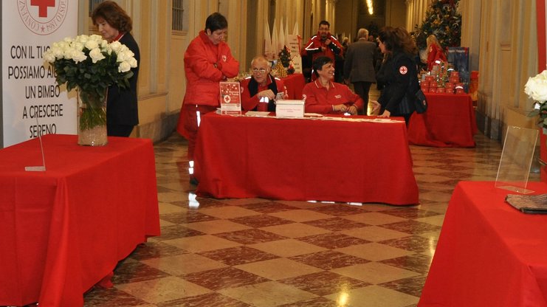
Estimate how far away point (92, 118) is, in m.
5.191
